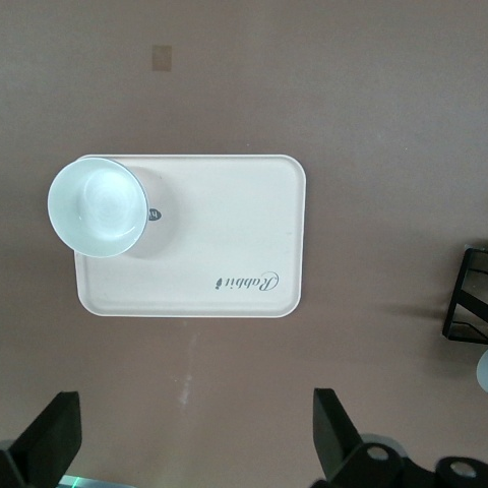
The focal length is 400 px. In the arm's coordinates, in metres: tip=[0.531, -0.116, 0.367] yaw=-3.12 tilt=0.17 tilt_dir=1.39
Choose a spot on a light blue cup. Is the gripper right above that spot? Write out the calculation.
Light blue cup: at (97, 202)
Where the gripper would land: (225, 225)
Gap right in the picture ≈ -0.162 m
Gap up in the picture ≈ 0.035 m
Picture right, in the arm's axes = (cos(yaw), sin(yaw)) = (cos(-3.12), sin(-3.12)) = (-1.000, -0.022)
Picture up, in the arm's axes = (-sin(yaw), cos(yaw)) = (0.022, -1.000)
Move = gap right × picture right + gap up × picture up = -0.162 × (-1.000, -0.022) + 0.035 × (0.022, -1.000) = (0.163, -0.031) m
New position = tip + move = (0.531, -0.116) + (0.163, -0.031) = (0.694, -0.147) m
Distance to move = √(0.163² + (-0.031)²) = 0.166 m
Lined up (within 0.02 m)? 0.166 ≥ 0.02, so no
